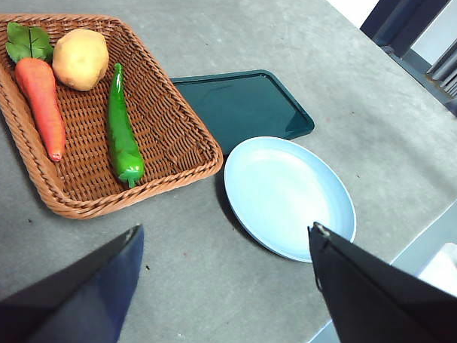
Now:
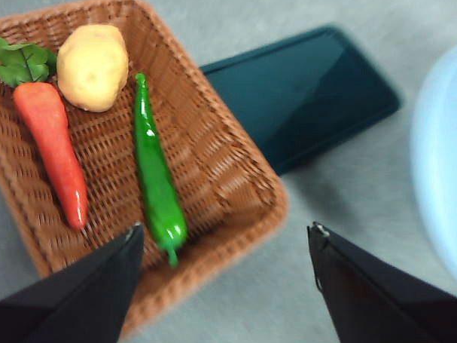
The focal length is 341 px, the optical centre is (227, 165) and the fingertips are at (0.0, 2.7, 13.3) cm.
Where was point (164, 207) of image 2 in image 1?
[128, 151]
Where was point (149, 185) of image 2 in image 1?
[117, 137]
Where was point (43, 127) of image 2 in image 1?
[37, 88]
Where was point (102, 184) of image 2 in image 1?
[77, 140]
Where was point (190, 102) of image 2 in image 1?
[153, 92]
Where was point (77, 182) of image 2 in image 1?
[58, 128]
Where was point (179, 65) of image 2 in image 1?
[148, 65]
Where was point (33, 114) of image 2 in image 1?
[31, 78]
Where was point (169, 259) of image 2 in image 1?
[129, 185]
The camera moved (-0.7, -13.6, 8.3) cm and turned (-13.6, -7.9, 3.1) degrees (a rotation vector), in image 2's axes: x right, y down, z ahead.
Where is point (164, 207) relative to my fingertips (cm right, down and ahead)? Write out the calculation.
In image 1: (128, 151)
Lens distortion: small
With the camera's turn undone = (128, 151) rotated by (13.6, 7.9, -3.1) degrees = (172, 73)
Shift in y = 73 - 207 = -134 px
Pixels from centre = 73 - 165 = -92 px
Depth = (focal length * move down - pixels from centre * move ahead) / shift = (341 * (-13.6) - (-92) * 8.3) / (-134) = (-4637.6 - (-763.6)) / (-134) = -3874 / (-134) = 28.9 cm
Right of the camera = (x - centre x) * depth / focal length = (164 - 227) * 28.9 / 341 = -5.3 cm
Down from the camera = (y - centre y) * depth / focal length = (207 - 165) * 28.9 / 341 = 3.6 cm
Offset = (right, down, depth) - fingertips = (-5.3, 3.6, 28.9) - (0.0, 2.7, 13.3) = (-5.3, 0.9, 15.6) cm
If I closed now, would that point be between the fingertips? no
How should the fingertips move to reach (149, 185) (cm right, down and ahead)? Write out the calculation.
In image 1: (117, 137)
Lens distortion: small
With the camera's turn undone = (117, 137) rotated by (13.6, 7.9, -3.1) degrees = (160, 60)
Shift in y = 60 - 185 = -125 px
Pixels from centre = 60 - 165 = -105 px
Depth = (focal length * move down - pixels from centre * move ahead) / shift = (341 * (-13.6) - (-105) * 8.3) / (-125) = (-4637.6 - (-871.5)) / (-125) = -3766.1 / (-125) = 30.1 cm
Right of the camera = (x - centre x) * depth / focal length = (149 - 227) * 30.1 / 341 = -6.9 cm
Down from the camera = (y - centre y) * depth / focal length = (185 - 165) * 30.1 / 341 = 1.8 cm
Offset = (right, down, depth) - fingertips = (-6.9, 1.8, 30.1) - (0.0, 2.7, 13.3) = (-6.9, -0.9, 16.8) cm
If I closed now, would that point be between the fingertips? no
